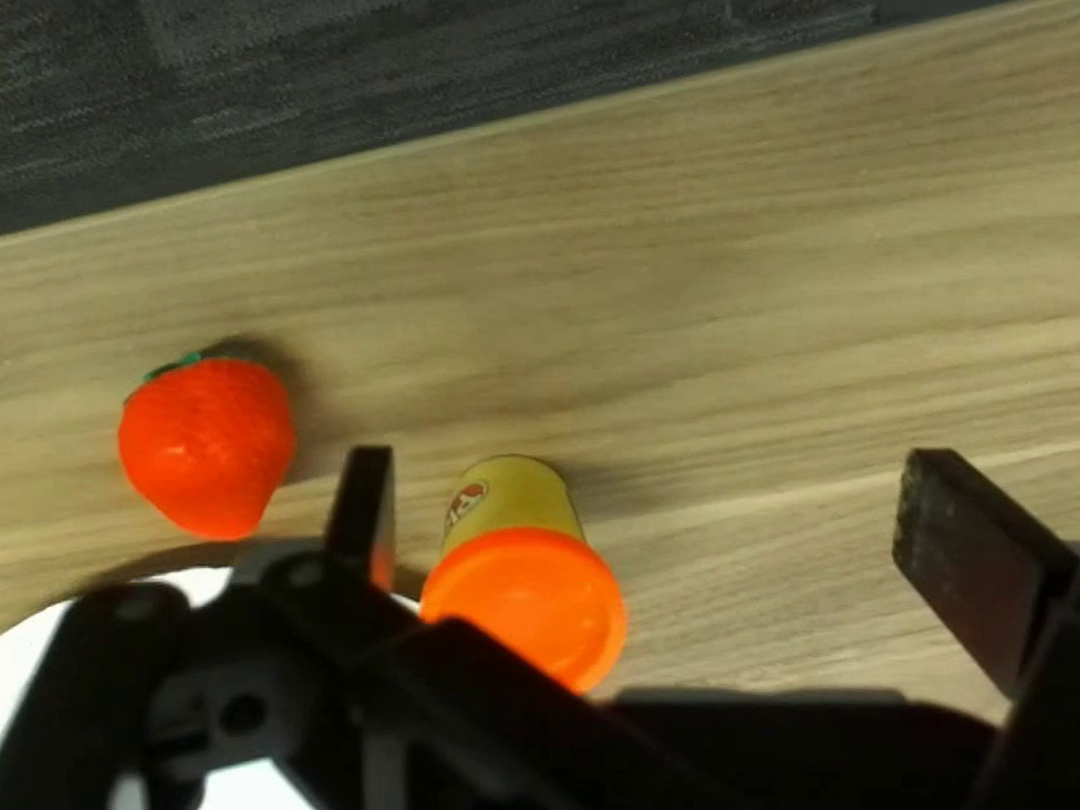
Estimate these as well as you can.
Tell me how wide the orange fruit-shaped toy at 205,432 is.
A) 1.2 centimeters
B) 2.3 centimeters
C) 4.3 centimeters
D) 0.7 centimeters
C
